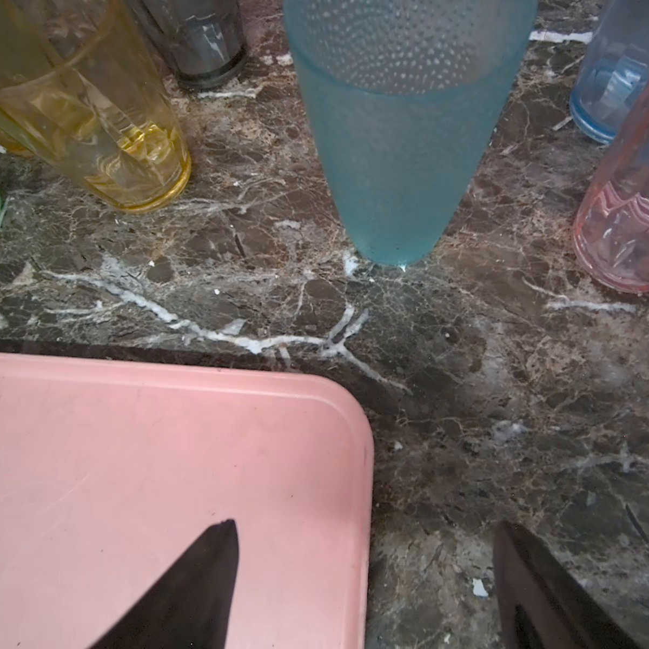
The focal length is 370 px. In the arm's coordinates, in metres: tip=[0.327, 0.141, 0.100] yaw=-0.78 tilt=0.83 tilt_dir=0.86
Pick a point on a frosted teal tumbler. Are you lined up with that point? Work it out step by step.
Frosted teal tumbler: at (405, 68)
Going straight down, the gripper lands at: (371, 516)
Offset right in the image: about 0.016 m
Offset up in the image: about 0.119 m
Image right, in the arm's axes = (cos(yaw), sin(yaw)) = (cos(-0.78), sin(-0.78)) = (0.711, -0.703)
Image up, in the arm's axes = (-sin(yaw), cos(yaw)) = (0.703, 0.711)
Move = offset right * image right + offset up * image up = 0.016 * (0.711, -0.703) + 0.119 * (0.703, 0.711) = (0.095, 0.073) m
Target = tip + move = (0.327, 0.141) + (0.095, 0.073) = (0.422, 0.214) m
Length of the move = sqrt(0.095^2 + 0.073^2) = 0.120 m
Lined up (within 0.02 m)? 0.120 >= 0.02, so no
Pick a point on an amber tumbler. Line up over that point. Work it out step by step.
Amber tumbler: at (84, 118)
Going straight down, the gripper lands at: (371, 516)
Offset right in the image: about -0.124 m
Offset up in the image: about 0.160 m
Image right, in the arm's axes = (cos(yaw), sin(yaw)) = (cos(-0.78), sin(-0.78)) = (0.711, -0.703)
Image up, in the arm's axes = (-sin(yaw), cos(yaw)) = (0.703, 0.711)
Move = offset right * image right + offset up * image up = -0.124 * (0.711, -0.703) + 0.160 * (0.703, 0.711) = (0.024, 0.201) m
Target = tip + move = (0.327, 0.141) + (0.024, 0.201) = (0.351, 0.342) m
Length of the move = sqrt(0.024^2 + 0.201^2) = 0.202 m
Lined up before the move (within 0.02 m)? 0.202 >= 0.02, so no
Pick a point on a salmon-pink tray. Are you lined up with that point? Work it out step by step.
Salmon-pink tray: at (40, 476)
Going straight down, the gripper lands at: (371, 516)
Offset right in the image: about -0.170 m
Offset up in the image: about 0.018 m
Image right, in the arm's axes = (cos(yaw), sin(yaw)) = (cos(-0.78), sin(-0.78)) = (0.711, -0.703)
Image up, in the arm's axes = (-sin(yaw), cos(yaw)) = (0.703, 0.711)
Move = offset right * image right + offset up * image up = -0.170 * (0.711, -0.703) + 0.018 * (0.703, 0.711) = (-0.108, 0.132) m
Target = tip + move = (0.327, 0.141) + (-0.108, 0.132) = (0.219, 0.273) m
Length of the move = sqrt((-0.108)^2 + 0.132^2) = 0.171 m
Lined up (within 0.02 m)? 0.171 >= 0.02, so no
